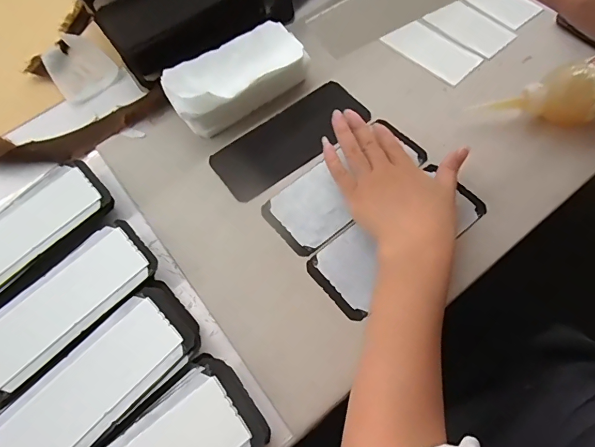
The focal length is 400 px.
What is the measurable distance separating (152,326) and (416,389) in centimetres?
20.8

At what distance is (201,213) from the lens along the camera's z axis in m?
0.402

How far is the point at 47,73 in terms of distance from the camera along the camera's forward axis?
1.577 feet

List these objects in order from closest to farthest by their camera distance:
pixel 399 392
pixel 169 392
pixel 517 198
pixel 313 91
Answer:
pixel 399 392
pixel 169 392
pixel 517 198
pixel 313 91

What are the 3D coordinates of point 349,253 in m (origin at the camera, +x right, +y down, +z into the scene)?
(0.047, 0.027, 0.364)

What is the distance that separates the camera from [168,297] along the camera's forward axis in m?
0.349

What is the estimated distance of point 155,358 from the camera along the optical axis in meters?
0.319

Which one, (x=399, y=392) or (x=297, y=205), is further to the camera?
(x=297, y=205)

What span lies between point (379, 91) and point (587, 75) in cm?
18.8

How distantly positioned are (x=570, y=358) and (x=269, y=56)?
459 millimetres

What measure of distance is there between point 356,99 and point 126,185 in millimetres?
260

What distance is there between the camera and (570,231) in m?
0.528

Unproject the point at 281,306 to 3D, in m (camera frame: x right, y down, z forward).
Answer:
(-0.014, 0.072, 0.353)

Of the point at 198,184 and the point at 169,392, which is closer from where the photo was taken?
the point at 169,392

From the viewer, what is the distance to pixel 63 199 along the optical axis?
1.286 feet

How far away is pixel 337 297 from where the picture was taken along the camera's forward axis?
1.149 feet

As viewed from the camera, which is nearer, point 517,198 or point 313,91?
point 517,198

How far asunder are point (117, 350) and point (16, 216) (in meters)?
0.178

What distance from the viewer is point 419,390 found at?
0.268 meters

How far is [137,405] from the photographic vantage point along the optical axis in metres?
0.305

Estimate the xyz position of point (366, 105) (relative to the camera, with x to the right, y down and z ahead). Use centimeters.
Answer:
(7.5, -12.7, 43.6)

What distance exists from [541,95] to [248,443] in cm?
38.8

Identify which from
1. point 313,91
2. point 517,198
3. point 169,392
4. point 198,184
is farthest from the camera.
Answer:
point 313,91
